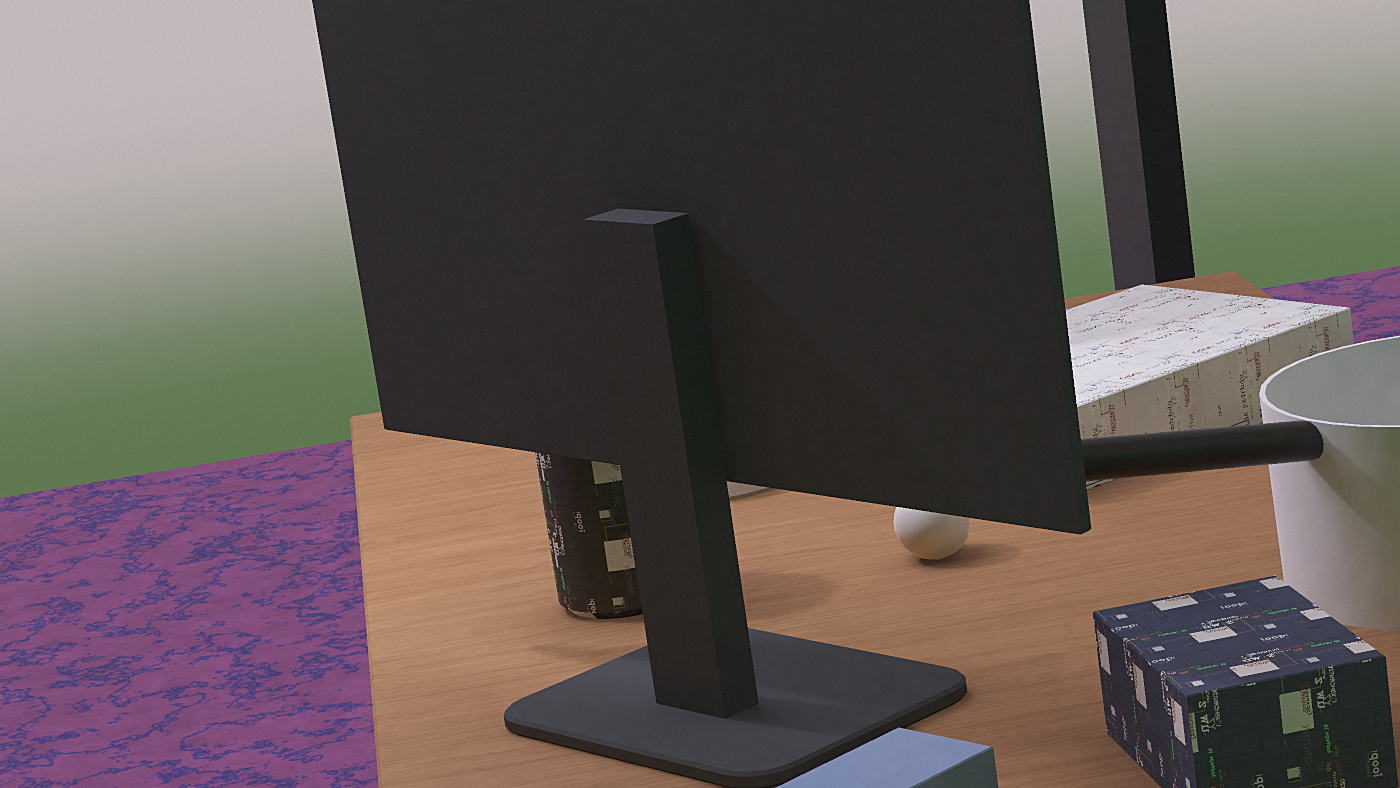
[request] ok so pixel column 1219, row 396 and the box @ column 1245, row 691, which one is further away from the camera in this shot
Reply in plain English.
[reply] Of pixel column 1219, row 396 and the box @ column 1245, row 691, the one sitting further away is pixel column 1219, row 396.
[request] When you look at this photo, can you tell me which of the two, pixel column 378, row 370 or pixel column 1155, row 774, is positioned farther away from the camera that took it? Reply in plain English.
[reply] Comparing pixel column 1155, row 774 and pixel column 378, row 370, the more distant object is pixel column 378, row 370.
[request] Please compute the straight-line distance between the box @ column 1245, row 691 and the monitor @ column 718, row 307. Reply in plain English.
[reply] The direct distance between the box @ column 1245, row 691 and the monitor @ column 718, row 307 works out to 0.35 m.
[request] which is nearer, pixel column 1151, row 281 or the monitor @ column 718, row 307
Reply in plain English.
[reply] Of pixel column 1151, row 281 and the monitor @ column 718, row 307, the camera is closer to the monitor @ column 718, row 307.
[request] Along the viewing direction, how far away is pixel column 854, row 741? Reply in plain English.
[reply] In this image, the depth of pixel column 854, row 741 is roughly 1.74 m.
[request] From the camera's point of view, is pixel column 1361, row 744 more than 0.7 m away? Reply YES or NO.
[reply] YES
